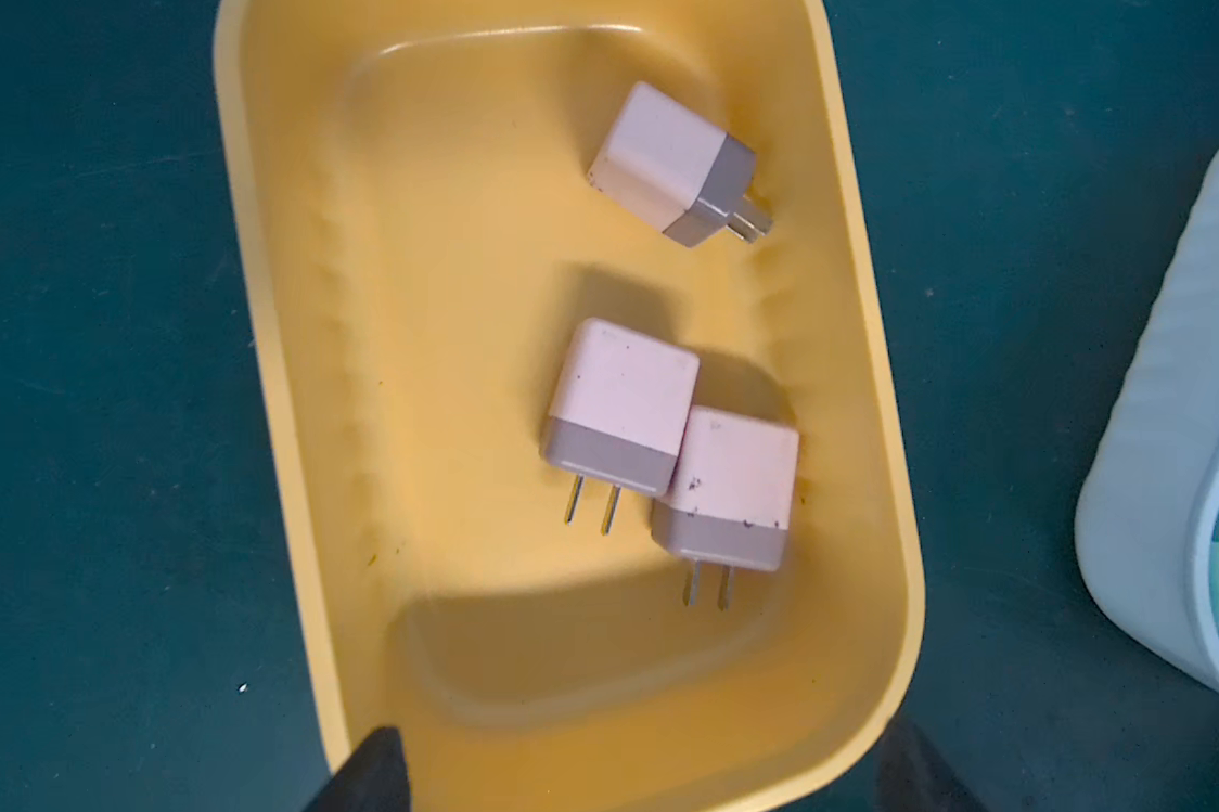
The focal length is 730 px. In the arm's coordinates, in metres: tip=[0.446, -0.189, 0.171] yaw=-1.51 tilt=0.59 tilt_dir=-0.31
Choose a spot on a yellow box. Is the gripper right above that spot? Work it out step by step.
Yellow box: at (291, 181)
Where the gripper would land: (537, 501)
Error right in the picture: about -0.071 m
Error up in the picture: about 0.089 m
Picture right, in the arm's axes = (cos(yaw), sin(yaw)) = (cos(-1.51), sin(-1.51)) = (0.061, -0.998)
Picture up, in the arm's axes = (-sin(yaw), cos(yaw)) = (0.998, 0.061)
Move = error right * picture right + error up * picture up = -0.071 * (0.061, -0.998) + 0.089 * (0.998, 0.061) = (0.084, 0.076) m
New position = tip + move = (0.446, -0.189) + (0.084, 0.076) = (0.530, -0.113) m
Length of the move = sqrt(0.084^2 + 0.076^2) = 0.113 m
Lined up (within 0.02 m)? 0.113 >= 0.02, so no
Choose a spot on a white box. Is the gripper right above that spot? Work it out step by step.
White box: at (1169, 406)
Where the gripper would land: (537, 501)
Error right in the picture: about 0.224 m
Error up in the picture: about 0.026 m
Picture right, in the arm's axes = (cos(yaw), sin(yaw)) = (cos(-1.51), sin(-1.51)) = (0.061, -0.998)
Picture up, in the arm's axes = (-sin(yaw), cos(yaw)) = (0.998, 0.061)
Move = error right * picture right + error up * picture up = 0.224 * (0.061, -0.998) + 0.026 * (0.998, 0.061) = (0.040, -0.222) m
New position = tip + move = (0.446, -0.189) + (0.040, -0.222) = (0.486, -0.411) m
Length of the move = sqrt(0.040^2 + (-0.222)^2) = 0.226 m
Lined up (within 0.02 m)? 0.226 >= 0.02, so no
